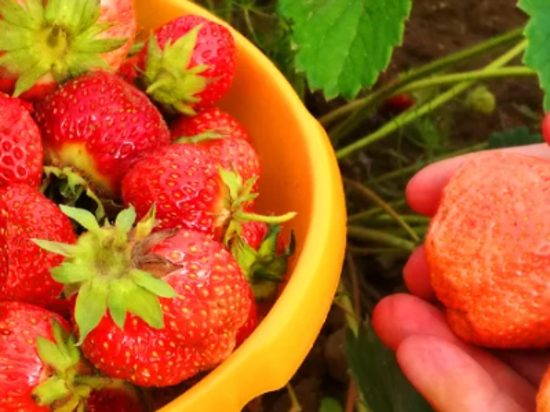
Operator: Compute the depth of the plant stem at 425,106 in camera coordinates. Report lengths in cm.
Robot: around 61.0 centimeters
